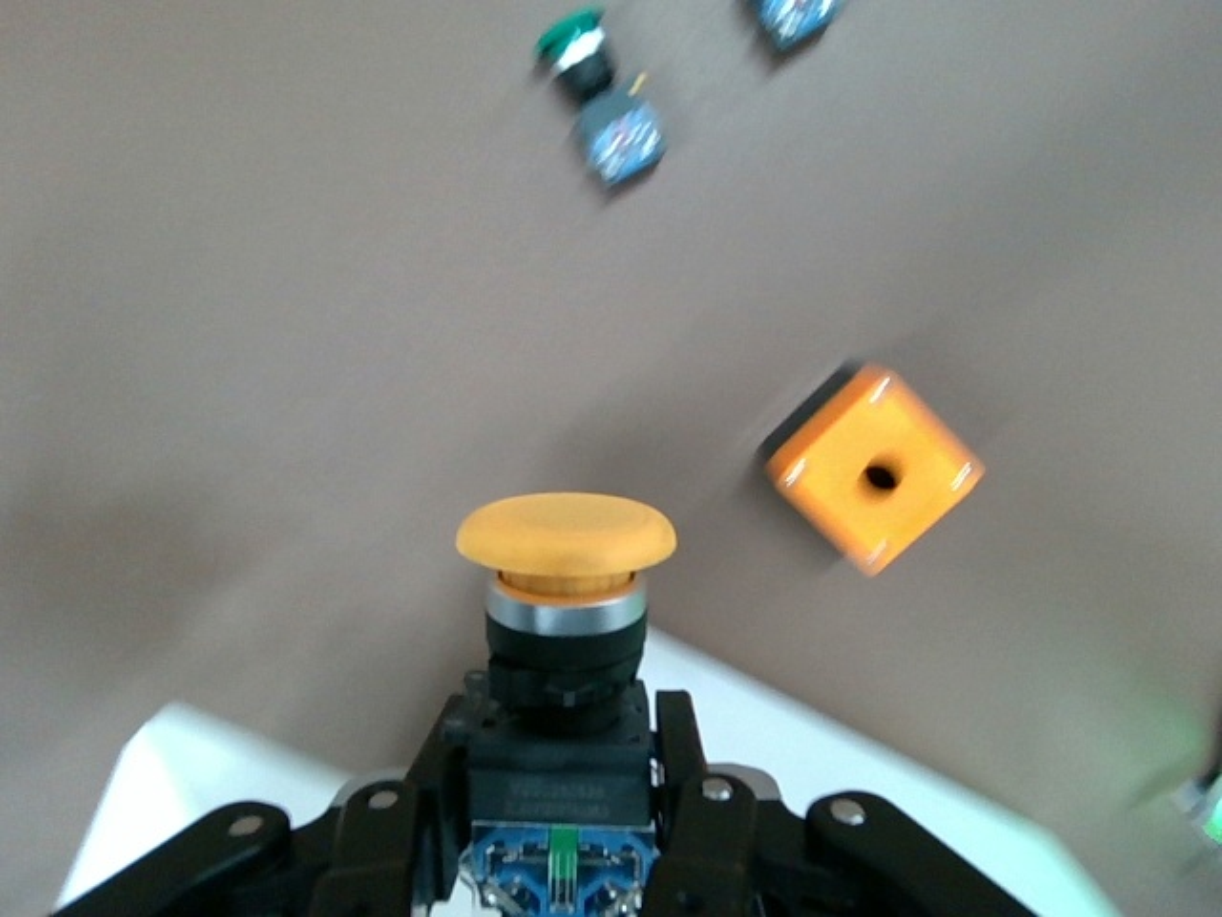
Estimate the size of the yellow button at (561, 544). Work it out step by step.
Real size ~ 3.9 cm
Endpoints: (457, 544), (674, 544)
Apparent size = 674 - 457 = 217 px
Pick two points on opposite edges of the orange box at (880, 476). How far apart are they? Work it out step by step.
Real size ~ 9.7 cm
Endpoints: (807, 401), (928, 526)
Apparent size = sqrt((928 - 807)**2 + (526 - 401)**2) = 174 px
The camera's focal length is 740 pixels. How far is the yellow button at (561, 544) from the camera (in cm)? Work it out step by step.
Depth = focal length * real size / apparent size = 740 * 3.9 / 217 = 13.3 cm
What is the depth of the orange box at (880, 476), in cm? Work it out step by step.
Depth = focal length * real size / apparent size = 740 * 9.7 / 174 = 41.3 cm
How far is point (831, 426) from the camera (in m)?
0.37
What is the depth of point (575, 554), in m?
0.13
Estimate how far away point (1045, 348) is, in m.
0.42
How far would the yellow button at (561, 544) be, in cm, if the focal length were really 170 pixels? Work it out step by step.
Depth = focal length * real size / apparent size = 170 * 3.9 / 217 = 3.1 cm
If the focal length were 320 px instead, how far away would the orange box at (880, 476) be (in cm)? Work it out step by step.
Depth = focal length * real size / apparent size = 320 * 9.7 / 174 = 17.8 cm
